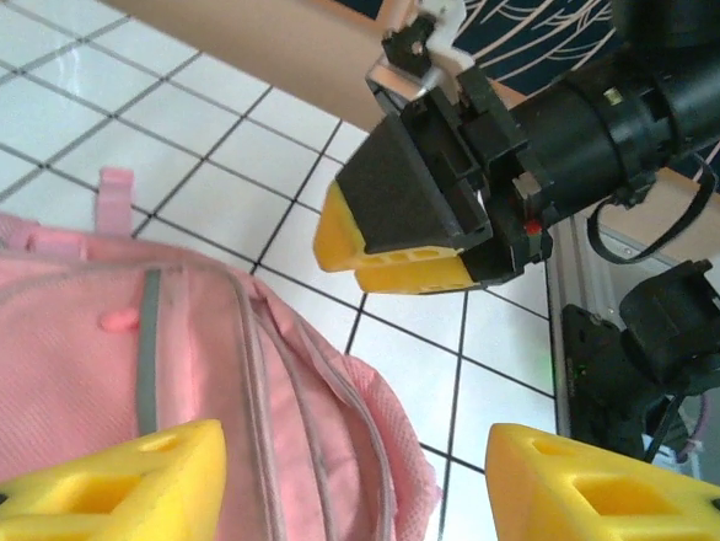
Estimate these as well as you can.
**The spot at pixel <514, 309> and the spot at pixel <712, 284>: which is further from the camera?**
The spot at pixel <514, 309>.

**As seen in the photo, which lies farther from the camera: the spot at pixel <505, 6> or the spot at pixel <709, 283>?**
The spot at pixel <505, 6>.

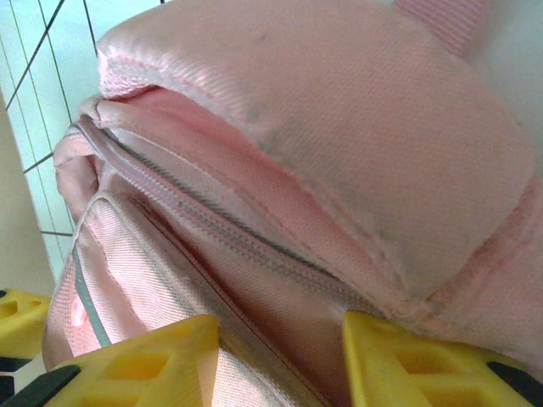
**The spot at pixel <22, 161> and the spot at pixel <175, 284>: which is further from the camera?**
The spot at pixel <22, 161>.

**As seen in the photo, which lies farther from the camera: the spot at pixel <336, 303> or the spot at pixel <80, 51>?**
The spot at pixel <80, 51>.

